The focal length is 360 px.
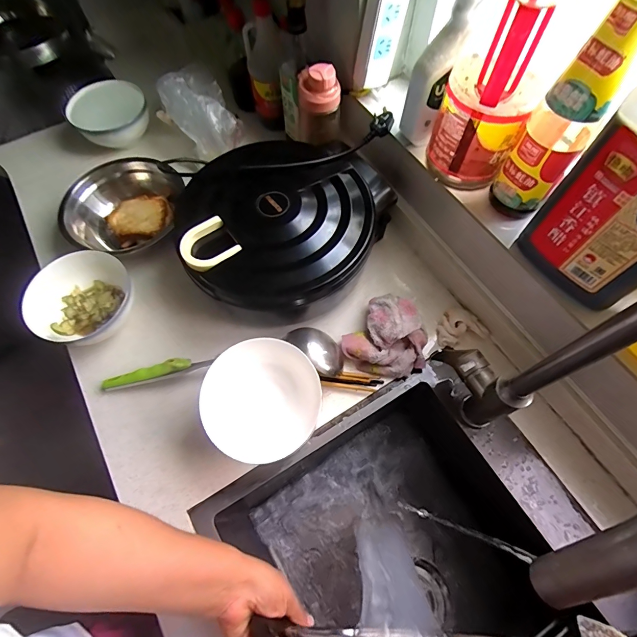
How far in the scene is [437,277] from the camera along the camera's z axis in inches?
24.02

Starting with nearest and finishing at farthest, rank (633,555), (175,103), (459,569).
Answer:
(633,555)
(459,569)
(175,103)

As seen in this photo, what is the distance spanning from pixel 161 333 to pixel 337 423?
1.026 ft

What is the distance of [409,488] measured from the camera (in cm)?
64.0

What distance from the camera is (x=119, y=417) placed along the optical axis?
53.9 centimetres

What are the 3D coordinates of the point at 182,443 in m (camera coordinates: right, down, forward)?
(-0.192, 0.176, 0.512)

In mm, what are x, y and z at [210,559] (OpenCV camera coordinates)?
(-111, 247, 373)

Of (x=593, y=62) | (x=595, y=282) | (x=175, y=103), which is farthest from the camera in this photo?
(x=175, y=103)

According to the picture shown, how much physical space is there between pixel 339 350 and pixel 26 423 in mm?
1706

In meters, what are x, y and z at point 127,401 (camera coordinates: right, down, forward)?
(-0.290, 0.126, 0.551)

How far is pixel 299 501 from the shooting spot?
643 millimetres

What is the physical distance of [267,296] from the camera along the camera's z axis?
47.0cm

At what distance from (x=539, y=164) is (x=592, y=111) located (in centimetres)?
6.5

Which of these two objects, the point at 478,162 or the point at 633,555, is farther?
the point at 478,162

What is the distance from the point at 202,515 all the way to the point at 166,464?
0.286 feet

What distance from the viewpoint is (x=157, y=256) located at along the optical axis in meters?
0.64

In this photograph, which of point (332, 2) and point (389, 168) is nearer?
point (332, 2)

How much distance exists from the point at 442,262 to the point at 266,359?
335 millimetres

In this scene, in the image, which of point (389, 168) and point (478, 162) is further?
point (389, 168)

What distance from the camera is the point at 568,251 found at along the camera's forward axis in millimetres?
406

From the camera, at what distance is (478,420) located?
0.49m

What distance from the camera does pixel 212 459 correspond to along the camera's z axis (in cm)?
49.8
